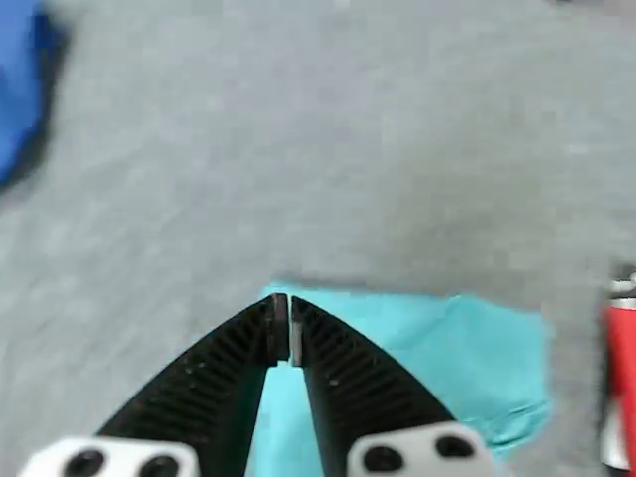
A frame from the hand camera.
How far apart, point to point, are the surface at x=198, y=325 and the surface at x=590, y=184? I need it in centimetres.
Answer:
27.5 centimetres
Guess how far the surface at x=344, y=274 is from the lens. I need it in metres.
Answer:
0.279 metres
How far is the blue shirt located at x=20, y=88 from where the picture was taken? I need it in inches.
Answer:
10.1 inches
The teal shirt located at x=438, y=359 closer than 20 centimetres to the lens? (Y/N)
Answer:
N
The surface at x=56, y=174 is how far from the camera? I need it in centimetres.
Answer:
26.1 centimetres
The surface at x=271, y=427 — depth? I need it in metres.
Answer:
0.260 metres
